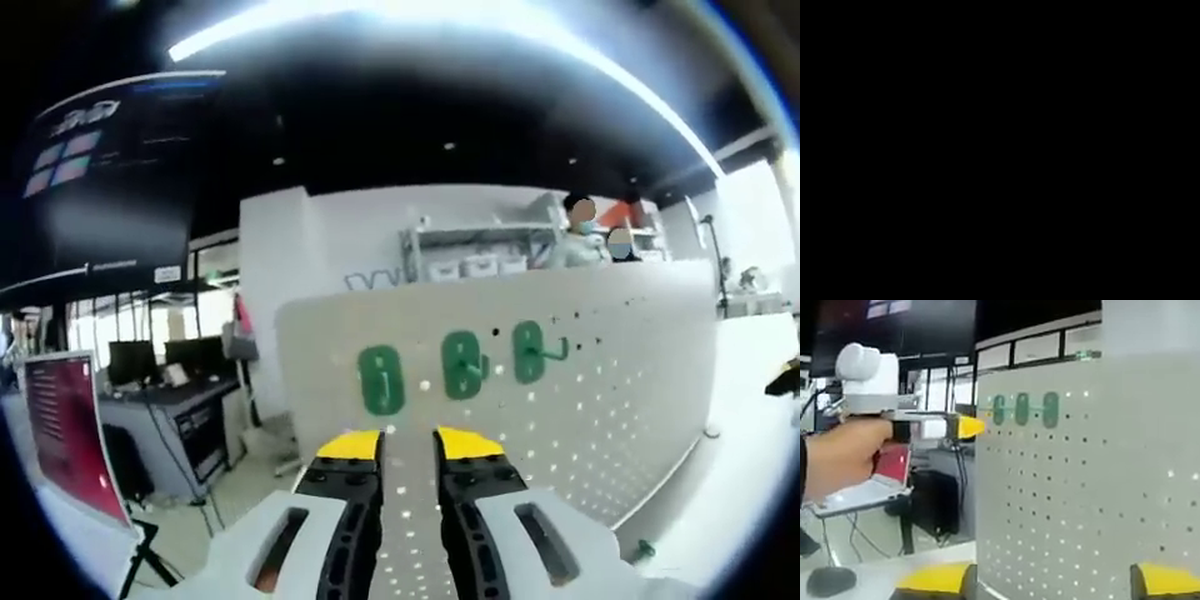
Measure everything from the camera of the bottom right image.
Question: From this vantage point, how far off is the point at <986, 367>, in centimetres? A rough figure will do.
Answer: The point at <986, 367> is at a depth of 498 centimetres.

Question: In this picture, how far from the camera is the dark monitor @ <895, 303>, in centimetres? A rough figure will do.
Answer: The camera is separated from the dark monitor @ <895, 303> by 69 centimetres.

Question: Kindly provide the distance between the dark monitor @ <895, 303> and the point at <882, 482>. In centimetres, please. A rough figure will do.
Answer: The distance of the dark monitor @ <895, 303> from the point at <882, 482> is about 48 centimetres.

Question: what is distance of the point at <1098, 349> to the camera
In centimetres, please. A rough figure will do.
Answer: Measured from the camera, the point at <1098, 349> is 349 centimetres away.

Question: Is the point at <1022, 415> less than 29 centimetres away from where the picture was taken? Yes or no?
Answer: No

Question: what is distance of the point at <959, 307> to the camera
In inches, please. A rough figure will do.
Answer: Measured from the camera, the point at <959, 307> is 25 inches away.

